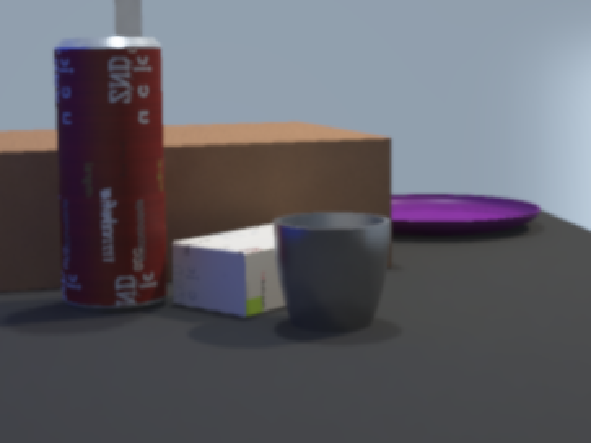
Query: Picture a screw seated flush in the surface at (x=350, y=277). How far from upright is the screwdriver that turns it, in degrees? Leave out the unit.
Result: 82
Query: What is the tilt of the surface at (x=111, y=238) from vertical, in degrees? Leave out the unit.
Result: 0
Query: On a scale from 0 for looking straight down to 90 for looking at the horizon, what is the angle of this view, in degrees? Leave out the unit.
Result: 82
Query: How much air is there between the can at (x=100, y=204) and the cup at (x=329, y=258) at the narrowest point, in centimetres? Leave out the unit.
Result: 6.3
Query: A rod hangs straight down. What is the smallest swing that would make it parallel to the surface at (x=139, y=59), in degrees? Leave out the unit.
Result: 0
